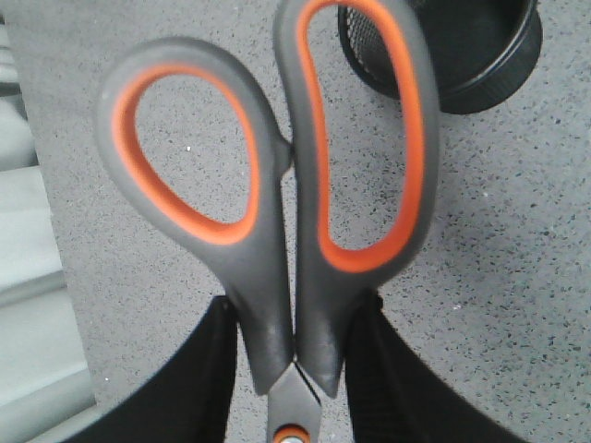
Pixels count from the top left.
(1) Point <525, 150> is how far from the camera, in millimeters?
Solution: 275 millimeters
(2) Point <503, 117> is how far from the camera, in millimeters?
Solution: 281 millimeters
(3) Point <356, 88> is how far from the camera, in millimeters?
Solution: 329 millimeters
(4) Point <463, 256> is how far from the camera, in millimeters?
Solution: 297 millimeters
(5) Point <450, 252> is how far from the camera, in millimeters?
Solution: 301 millimeters
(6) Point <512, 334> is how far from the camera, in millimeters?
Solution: 284 millimeters
